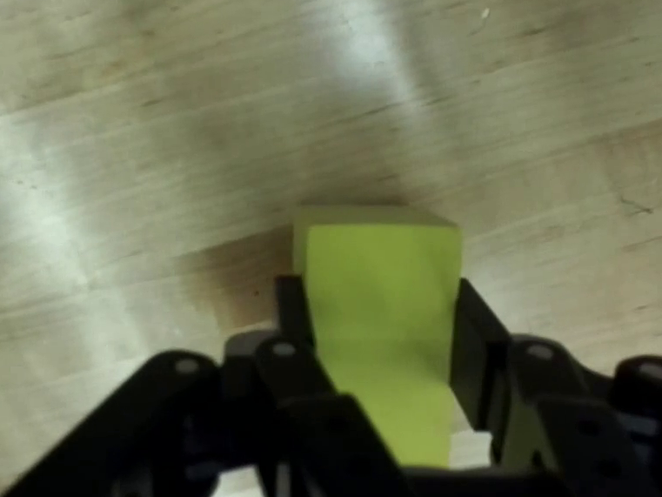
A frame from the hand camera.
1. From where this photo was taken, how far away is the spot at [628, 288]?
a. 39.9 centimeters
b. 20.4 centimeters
b. 20.4 centimeters
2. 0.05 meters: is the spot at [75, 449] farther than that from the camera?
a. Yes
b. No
a. Yes
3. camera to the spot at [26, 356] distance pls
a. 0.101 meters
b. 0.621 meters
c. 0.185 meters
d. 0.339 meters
c. 0.185 meters
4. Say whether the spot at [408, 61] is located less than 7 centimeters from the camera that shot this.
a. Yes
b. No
b. No
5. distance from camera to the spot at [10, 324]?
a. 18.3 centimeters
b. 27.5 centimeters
a. 18.3 centimeters
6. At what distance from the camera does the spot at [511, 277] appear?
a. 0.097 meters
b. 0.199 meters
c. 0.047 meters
b. 0.199 meters
